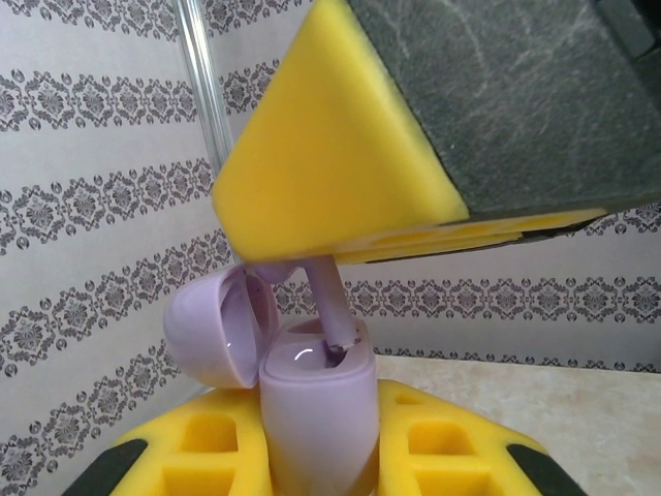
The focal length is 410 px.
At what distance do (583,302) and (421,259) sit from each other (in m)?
0.24

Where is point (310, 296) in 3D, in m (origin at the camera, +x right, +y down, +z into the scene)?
(-0.026, 0.087, 0.798)

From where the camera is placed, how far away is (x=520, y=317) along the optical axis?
25.10 inches

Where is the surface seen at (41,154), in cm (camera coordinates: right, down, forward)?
(-35.1, -12.1, 50.0)

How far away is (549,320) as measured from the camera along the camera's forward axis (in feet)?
2.03

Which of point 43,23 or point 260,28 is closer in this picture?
point 43,23

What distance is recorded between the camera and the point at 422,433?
0.07 m

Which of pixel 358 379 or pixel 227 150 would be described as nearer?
pixel 358 379

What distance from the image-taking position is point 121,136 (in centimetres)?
60.0

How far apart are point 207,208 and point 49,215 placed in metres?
0.28

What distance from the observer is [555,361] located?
0.63m

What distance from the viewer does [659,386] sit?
1.620 feet

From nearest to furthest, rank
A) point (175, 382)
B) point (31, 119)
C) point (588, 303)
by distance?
point (31, 119)
point (588, 303)
point (175, 382)

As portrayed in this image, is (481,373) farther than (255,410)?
Yes

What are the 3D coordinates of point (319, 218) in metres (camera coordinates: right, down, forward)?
(-0.001, -0.005, 0.057)

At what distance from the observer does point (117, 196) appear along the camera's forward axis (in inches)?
23.24

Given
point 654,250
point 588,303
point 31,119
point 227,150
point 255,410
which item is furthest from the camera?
point 227,150

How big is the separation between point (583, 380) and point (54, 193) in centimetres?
72.7

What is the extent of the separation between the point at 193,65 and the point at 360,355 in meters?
0.78

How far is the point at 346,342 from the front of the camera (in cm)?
7.4

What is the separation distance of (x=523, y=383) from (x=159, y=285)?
0.56m

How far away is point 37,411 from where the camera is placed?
1.577ft

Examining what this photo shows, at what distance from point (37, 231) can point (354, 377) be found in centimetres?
55.9
